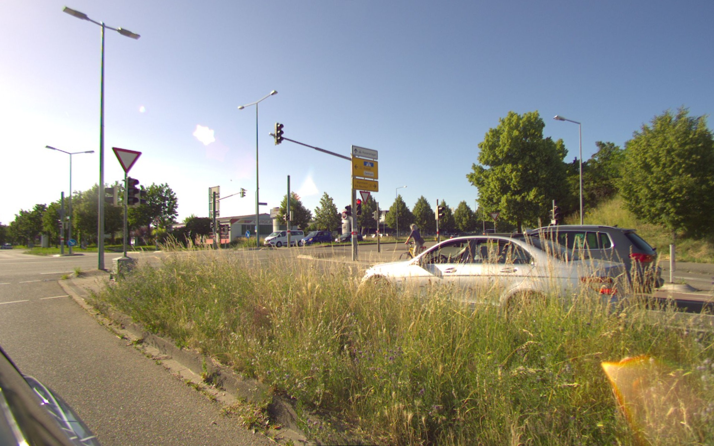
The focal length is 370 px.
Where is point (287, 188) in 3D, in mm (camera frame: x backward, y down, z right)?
(-32695, -2861, -5617)

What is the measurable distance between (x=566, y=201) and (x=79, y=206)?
208 feet

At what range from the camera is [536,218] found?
3177 cm

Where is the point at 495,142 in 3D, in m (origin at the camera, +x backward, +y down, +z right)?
(-36.02, -7.49, 14.02)

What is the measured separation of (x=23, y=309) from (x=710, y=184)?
25988 millimetres

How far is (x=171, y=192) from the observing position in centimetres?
6269

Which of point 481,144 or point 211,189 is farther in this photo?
point 211,189

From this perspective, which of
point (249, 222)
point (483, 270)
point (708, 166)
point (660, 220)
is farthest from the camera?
point (249, 222)

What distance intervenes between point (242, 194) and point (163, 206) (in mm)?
31635

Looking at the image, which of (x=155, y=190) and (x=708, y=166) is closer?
(x=708, y=166)

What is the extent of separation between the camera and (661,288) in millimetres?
2521

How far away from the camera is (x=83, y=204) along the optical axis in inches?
2149

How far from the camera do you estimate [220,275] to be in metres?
6.80

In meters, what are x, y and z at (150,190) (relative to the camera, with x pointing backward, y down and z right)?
(-63.10, -5.24, -34.29)

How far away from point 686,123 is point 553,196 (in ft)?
48.2

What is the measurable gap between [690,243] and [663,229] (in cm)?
252

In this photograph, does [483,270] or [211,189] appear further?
[211,189]

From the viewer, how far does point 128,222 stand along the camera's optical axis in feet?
199

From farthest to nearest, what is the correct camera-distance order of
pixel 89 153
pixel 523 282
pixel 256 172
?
pixel 89 153
pixel 256 172
pixel 523 282

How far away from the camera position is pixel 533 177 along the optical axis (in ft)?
109

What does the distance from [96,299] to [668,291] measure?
30.1 ft

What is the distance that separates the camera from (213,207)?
40632mm

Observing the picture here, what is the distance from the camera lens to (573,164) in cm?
4333
